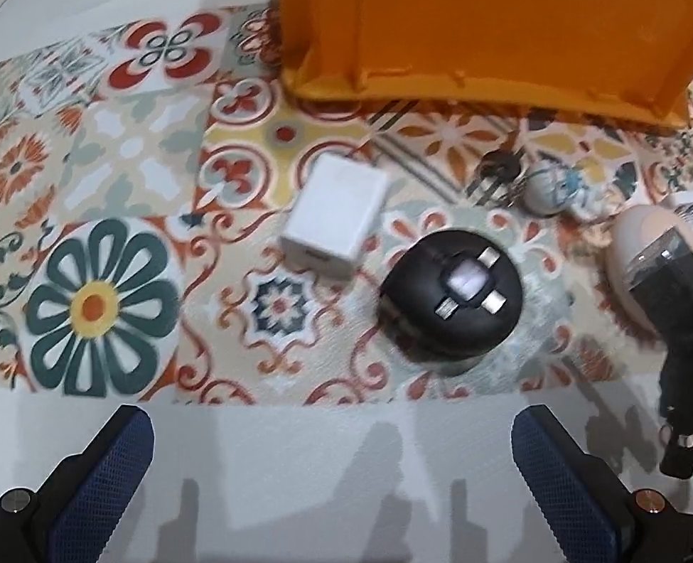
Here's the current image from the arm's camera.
> Need the farther of the point at column 149, row 296 and the point at column 72, row 161 from the camera.
the point at column 72, row 161
> How far does the camera sit from the white table at column 267, row 514? Roughly is fine.
approx. 16cm
> What's the depth to the white block at column 336, row 217? Roughly is fine.
approx. 18cm
> Estimate the distance between the camera and the point at column 48, row 151. Roughly is fine.
approx. 23cm
> is the round black puck at column 450, row 293 more distant from the lens than the point at column 348, row 102
Reply YES or NO.
NO
